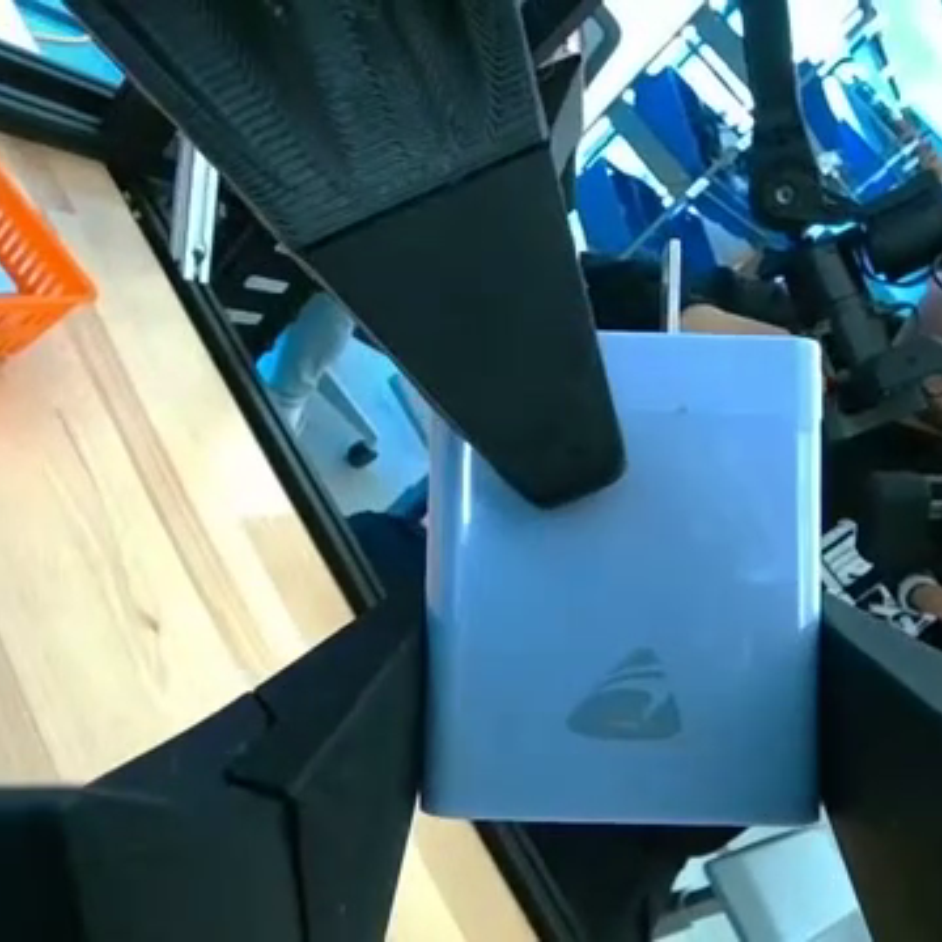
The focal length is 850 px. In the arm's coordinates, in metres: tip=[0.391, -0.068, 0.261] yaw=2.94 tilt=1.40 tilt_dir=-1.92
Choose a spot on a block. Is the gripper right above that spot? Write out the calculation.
Block: pixel (621, 600)
Where the gripper would land: (609, 627)
Gap right in the image ≈ -0.009 m
Gap up in the image ≈ -0.010 m, after correcting for the viewing angle (in raw pixels, the point is above the landing spot)
Image right, in the arm's axes = (cos(yaw), sin(yaw)) = (cos(2.94), sin(2.94)) = (-0.980, 0.200)
Image up, in the arm's axes = (-sin(yaw), cos(yaw)) = (-0.200, -0.980)
Move = gap right * image right + gap up * image up = -0.009 * (-0.980, 0.200) + (-0.010) * (-0.200, -0.980) = (0.011, 0.008) m
Goal = tip + move = (0.391, -0.068) + (0.011, 0.008) = (0.402, -0.060) m
Distance to move = sqrt(0.011^2 + 0.008^2) = 0.014 m
Lined up (within 0.02 m)? 0.014 < 0.02, so yes
